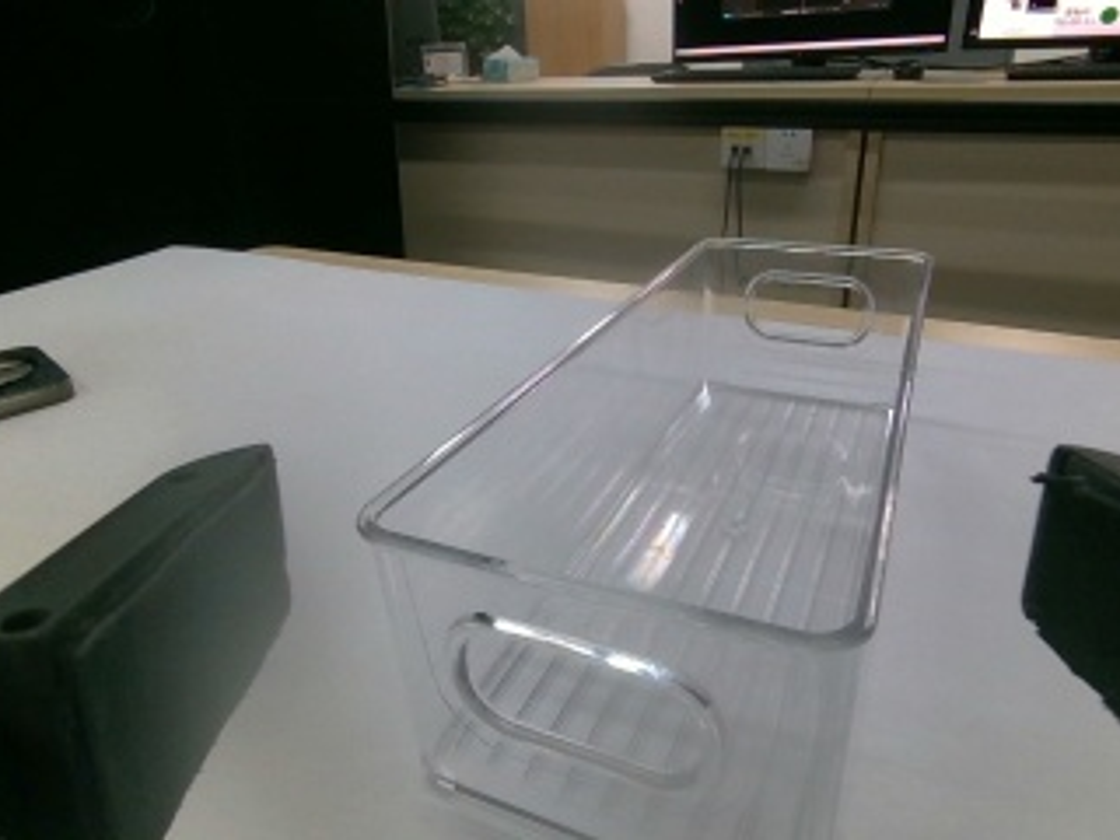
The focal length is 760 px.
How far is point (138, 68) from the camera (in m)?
1.178
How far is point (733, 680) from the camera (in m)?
0.133
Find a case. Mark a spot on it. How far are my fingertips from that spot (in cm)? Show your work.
Where the fingertips would meet: pixel (642, 475), depth ≈ 11.2 cm
Case: pixel (628, 540), depth ≈ 26.5 cm
Forward = object depth − fingertip depth = 26.5 − 11.2 = 15.3 cm
Right of the fingertips ≈ 0.7 cm
Down from the fingertips ≈ 3.4 cm
Straight-line distance = √(forward² + right² + down²) = √(15.3² + 0.7² + 3.4²) = 15.7 cm
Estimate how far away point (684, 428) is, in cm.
33.5
